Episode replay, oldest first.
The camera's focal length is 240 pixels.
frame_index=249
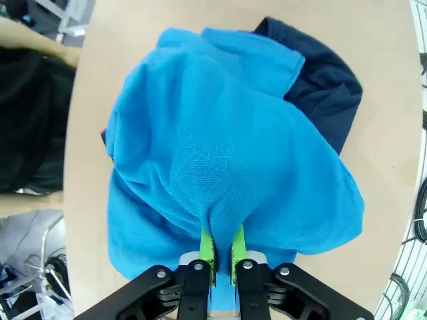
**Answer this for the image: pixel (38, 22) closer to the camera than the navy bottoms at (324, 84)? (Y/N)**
N

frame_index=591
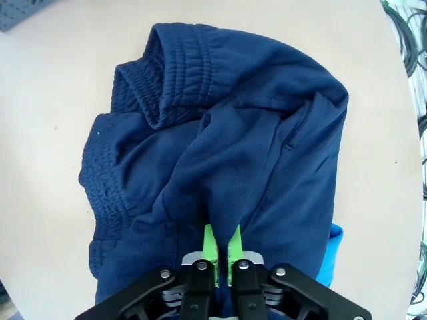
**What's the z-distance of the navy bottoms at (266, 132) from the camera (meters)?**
0.146m

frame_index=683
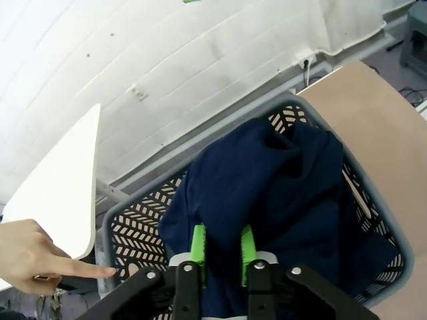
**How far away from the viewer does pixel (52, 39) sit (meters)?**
0.938m

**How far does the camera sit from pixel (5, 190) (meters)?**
1.638m

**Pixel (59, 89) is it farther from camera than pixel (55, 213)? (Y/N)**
Y

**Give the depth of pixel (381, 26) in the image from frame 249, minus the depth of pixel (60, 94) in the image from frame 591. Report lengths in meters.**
0.078m

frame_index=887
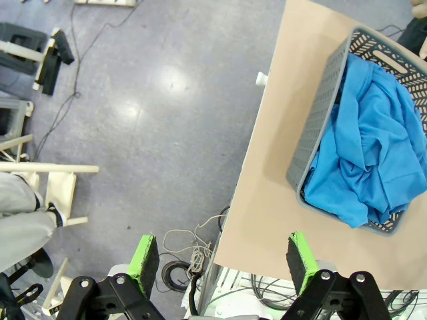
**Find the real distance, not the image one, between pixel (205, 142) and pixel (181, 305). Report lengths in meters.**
1.017m

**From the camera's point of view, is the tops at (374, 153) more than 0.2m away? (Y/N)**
Y

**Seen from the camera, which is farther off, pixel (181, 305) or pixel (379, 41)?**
pixel (181, 305)

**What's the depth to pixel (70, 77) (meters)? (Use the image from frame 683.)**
1.150m

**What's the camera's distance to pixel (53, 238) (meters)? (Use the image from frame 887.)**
1.492m

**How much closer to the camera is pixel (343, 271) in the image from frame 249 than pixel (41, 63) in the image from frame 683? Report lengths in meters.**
0.708m

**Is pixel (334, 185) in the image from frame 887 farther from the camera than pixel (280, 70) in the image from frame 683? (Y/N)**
N

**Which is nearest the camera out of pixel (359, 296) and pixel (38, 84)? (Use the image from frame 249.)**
pixel (359, 296)

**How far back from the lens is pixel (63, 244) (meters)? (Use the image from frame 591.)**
0.211m

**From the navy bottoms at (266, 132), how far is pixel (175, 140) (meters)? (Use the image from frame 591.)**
0.058m

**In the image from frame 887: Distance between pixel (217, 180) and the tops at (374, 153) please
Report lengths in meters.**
1.068m

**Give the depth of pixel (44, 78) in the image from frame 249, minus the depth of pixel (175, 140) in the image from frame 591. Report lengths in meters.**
0.233m

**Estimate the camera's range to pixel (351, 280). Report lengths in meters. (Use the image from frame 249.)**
0.300m

